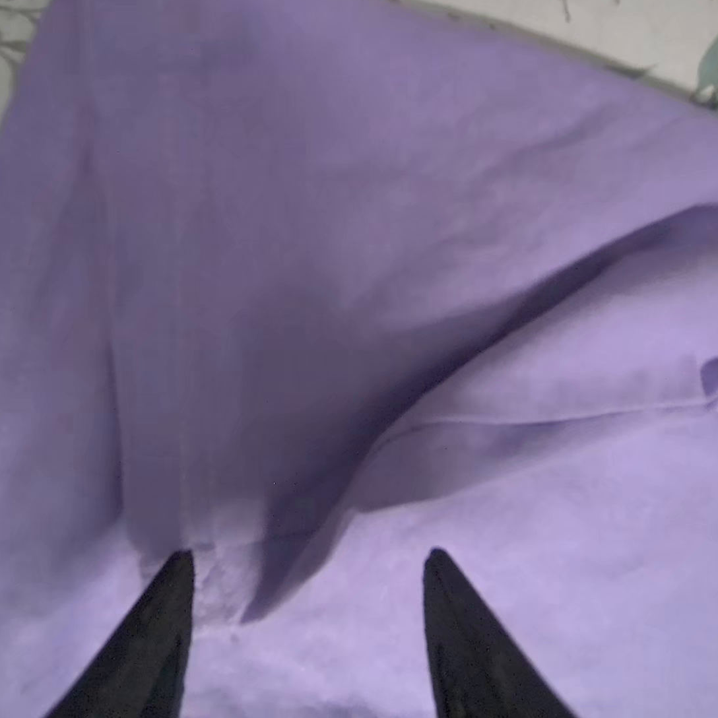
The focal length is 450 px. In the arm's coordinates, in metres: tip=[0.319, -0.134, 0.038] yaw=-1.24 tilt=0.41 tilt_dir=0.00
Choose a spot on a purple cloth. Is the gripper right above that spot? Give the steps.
Purple cloth: pixel (373, 292)
Where the gripper would land: (290, 528)
Error right in the picture ≈ 0.020 m
Error up in the picture ≈ 0.056 m
Picture right, in the arm's axes = (cos(yaw), sin(yaw)) = (cos(-1.24), sin(-1.24)) = (0.325, -0.946)
Picture up, in the arm's axes = (-sin(yaw), cos(yaw)) = (0.946, 0.325)
Move = error right * picture right + error up * picture up = 0.020 * (0.325, -0.946) + 0.056 * (0.946, 0.325) = (0.059, -0.001) m
Goal = tip + move = (0.319, -0.134) + (0.059, -0.001) = (0.378, -0.135) m
Length of the move = sqrt(0.059^2 + (-0.001)^2) = 0.059 m
Lined up (within 0.02 m)? 0.059 >= 0.02, so no
